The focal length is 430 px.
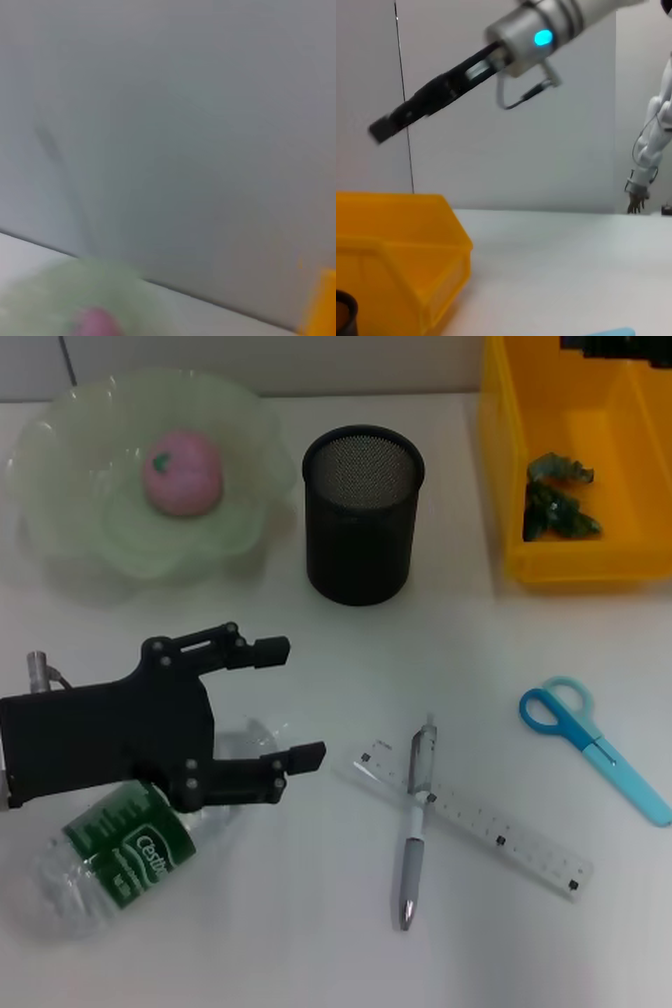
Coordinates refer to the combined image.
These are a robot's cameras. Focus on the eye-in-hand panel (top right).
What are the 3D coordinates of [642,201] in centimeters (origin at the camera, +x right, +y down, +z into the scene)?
(67.1, 16.2, 209.0)

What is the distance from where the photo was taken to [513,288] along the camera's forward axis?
20.64 inches

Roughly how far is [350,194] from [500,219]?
0.32m

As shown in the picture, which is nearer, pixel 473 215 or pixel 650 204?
pixel 473 215

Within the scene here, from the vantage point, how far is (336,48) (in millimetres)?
763

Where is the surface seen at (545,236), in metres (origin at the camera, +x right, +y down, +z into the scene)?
(0.067, 0.111, 0.685)

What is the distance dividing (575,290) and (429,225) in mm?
191

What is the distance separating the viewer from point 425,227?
509 millimetres

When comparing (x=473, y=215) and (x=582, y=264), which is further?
(x=473, y=215)

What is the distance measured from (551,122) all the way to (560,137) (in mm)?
33

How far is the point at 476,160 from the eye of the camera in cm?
84.0

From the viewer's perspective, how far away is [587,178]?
798mm

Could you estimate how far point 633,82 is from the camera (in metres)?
2.25

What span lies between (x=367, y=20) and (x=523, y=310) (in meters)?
0.56

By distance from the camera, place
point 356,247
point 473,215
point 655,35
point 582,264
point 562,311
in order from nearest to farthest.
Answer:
point 356,247 < point 562,311 < point 582,264 < point 473,215 < point 655,35

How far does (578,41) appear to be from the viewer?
74.9 cm

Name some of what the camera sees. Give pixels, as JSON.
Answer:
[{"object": "yellow can", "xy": [372, 232]}]

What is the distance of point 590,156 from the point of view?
788 millimetres
